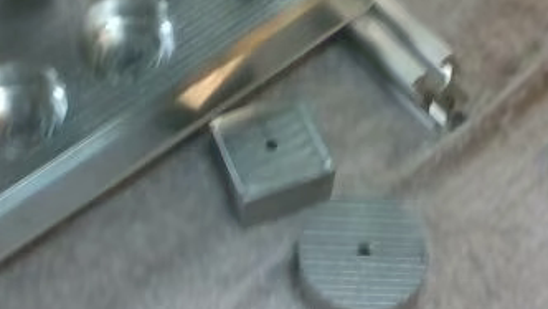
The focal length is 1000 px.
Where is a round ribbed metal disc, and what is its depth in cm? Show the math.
Position in the image: (362, 248)
Edge pixels: (298, 267), (427, 262)
Span in the image = √((427 − 298)² + (267 − 262)²) = 129 px
Real span ≈ 4.9 cm
Distance = focal length × real span ÷ span in the image = 1000 × 4.9 ÷ 129 = 38.0 cm
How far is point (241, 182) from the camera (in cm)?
39.6
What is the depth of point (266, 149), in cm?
40.2
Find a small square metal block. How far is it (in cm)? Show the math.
Position in the image: (274, 154)
Edge pixels: (260, 106), (291, 212)
Span in the image = √((291 − 260)² + (212 − 106)²) = 110 px
Real span ≈ 4.5 cm
Distance = focal length × real span ÷ span in the image = 1000 × 4.5 ÷ 110 = 40.9 cm
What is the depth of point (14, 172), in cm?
36.9
